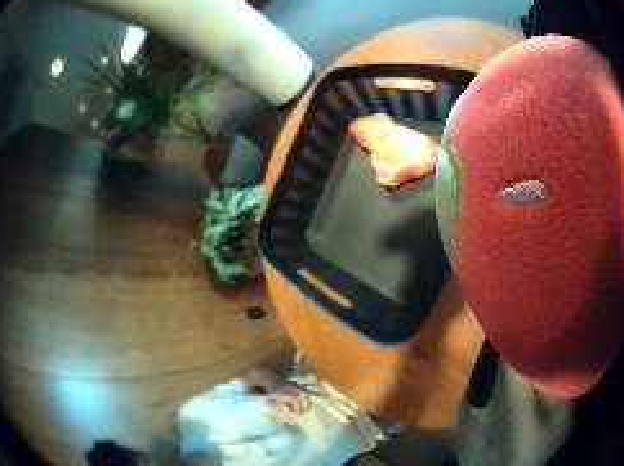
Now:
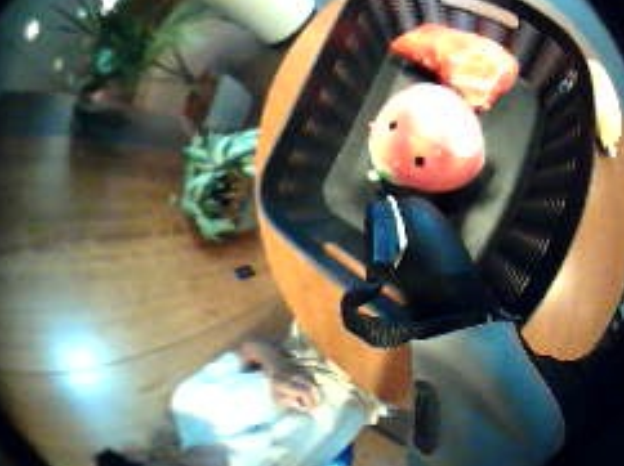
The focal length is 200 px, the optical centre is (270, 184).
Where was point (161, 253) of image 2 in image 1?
[180, 292]
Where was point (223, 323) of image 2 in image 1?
[234, 356]
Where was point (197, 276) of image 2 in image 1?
[212, 314]
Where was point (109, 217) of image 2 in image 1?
[134, 257]
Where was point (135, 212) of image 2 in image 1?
[157, 255]
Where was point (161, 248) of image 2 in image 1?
[180, 287]
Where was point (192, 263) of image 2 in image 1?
[208, 303]
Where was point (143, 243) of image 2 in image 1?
[163, 281]
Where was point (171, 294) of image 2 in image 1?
[186, 328]
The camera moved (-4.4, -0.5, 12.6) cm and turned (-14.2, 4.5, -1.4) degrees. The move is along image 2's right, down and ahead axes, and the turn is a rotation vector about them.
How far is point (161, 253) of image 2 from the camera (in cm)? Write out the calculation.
Same point in image 1: (180, 292)
Lens distortion: too large to triangulate
Depth ≈ 73.9 cm
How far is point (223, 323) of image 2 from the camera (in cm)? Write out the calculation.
Same point in image 1: (234, 356)
Lens distortion: too large to triangulate
Depth ≈ 62.3 cm
